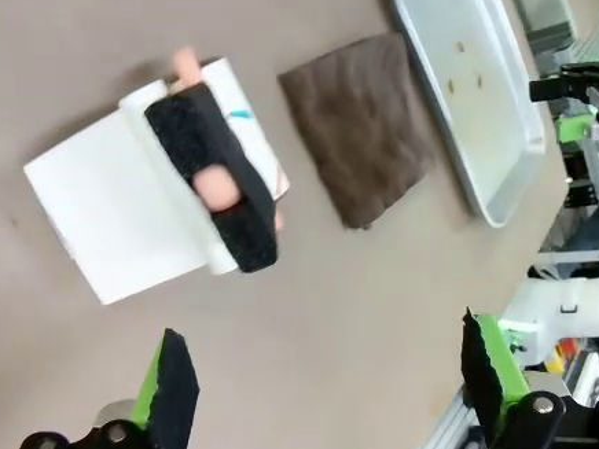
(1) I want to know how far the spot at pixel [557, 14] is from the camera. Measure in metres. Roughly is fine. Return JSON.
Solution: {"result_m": 2.84}
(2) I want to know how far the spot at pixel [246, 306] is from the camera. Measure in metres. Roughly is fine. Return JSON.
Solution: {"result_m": 0.38}
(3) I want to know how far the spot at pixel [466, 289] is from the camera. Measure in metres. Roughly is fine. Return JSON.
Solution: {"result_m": 0.61}
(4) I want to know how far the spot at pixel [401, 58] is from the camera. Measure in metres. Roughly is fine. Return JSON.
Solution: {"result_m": 0.51}
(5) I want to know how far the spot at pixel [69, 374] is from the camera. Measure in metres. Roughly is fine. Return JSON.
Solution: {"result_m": 0.29}
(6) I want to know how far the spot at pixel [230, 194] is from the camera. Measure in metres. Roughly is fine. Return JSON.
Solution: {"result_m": 0.20}
